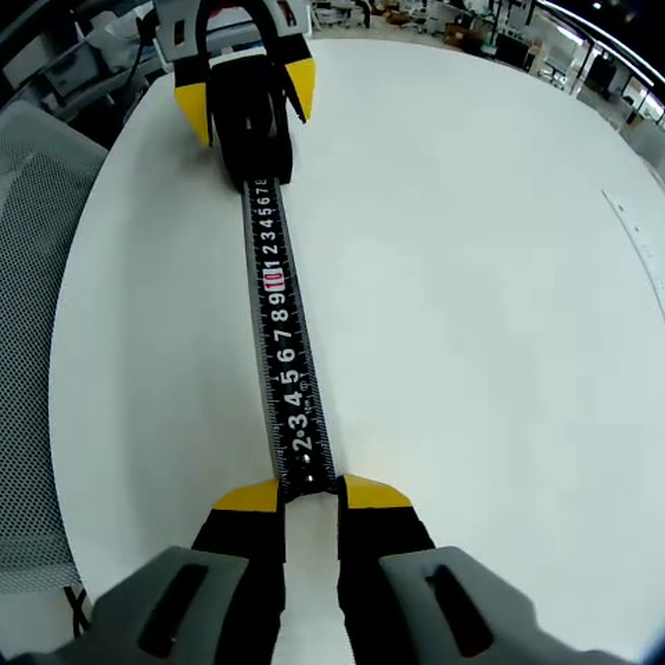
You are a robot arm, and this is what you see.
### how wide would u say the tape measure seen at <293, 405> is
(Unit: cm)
About 2.4 centimeters.

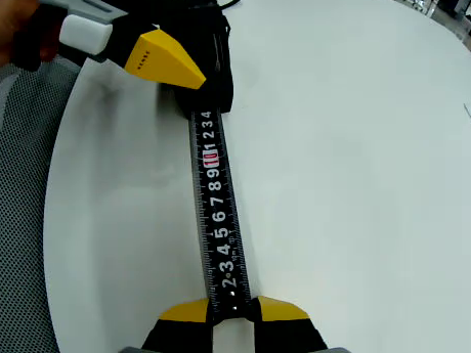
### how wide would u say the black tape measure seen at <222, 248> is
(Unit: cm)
About 2.3 centimeters.

